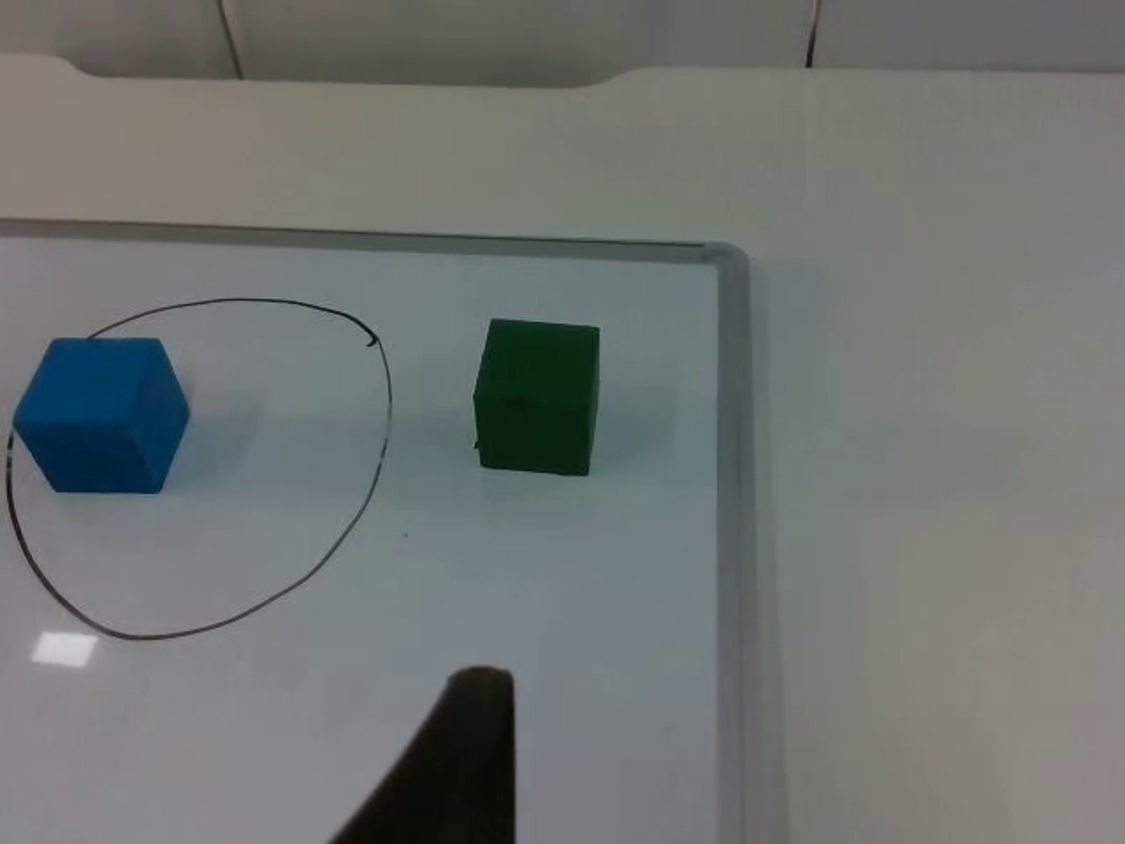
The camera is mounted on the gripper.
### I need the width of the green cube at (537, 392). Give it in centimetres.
About 5.2 cm.

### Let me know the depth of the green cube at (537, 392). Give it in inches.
Roughly 17.7 in.

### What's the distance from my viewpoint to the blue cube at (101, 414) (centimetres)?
It's roughly 45.0 cm from the lens.

